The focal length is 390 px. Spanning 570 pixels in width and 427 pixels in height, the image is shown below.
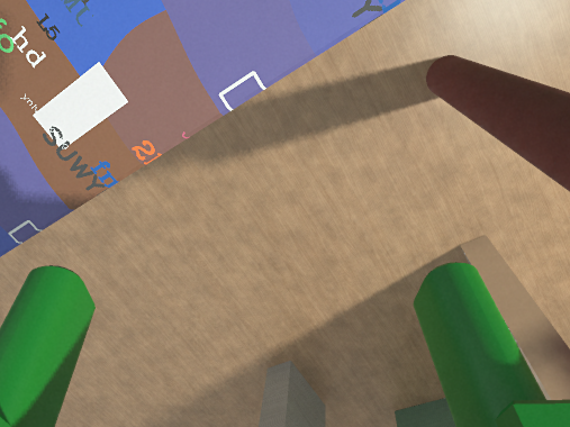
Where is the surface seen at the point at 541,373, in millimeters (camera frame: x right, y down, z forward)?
(452, 283, 726)

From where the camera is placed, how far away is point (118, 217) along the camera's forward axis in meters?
1.170

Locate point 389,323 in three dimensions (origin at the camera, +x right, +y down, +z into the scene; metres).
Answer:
(0.329, 0.346, 1.264)

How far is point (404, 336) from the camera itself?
1284 mm

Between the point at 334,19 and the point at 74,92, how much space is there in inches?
4.78

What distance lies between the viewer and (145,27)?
16.0 centimetres

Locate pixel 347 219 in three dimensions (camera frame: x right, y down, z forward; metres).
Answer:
(0.175, 0.016, 1.107)

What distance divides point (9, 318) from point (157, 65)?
123 millimetres

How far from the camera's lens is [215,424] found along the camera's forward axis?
1.587 m

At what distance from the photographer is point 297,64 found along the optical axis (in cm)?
16.2

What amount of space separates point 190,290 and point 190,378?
423mm

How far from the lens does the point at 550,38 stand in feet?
2.838

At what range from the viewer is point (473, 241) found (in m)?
1.096

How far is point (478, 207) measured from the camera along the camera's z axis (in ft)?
3.471

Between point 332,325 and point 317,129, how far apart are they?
2.141 feet

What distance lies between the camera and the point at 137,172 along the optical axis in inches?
43.05
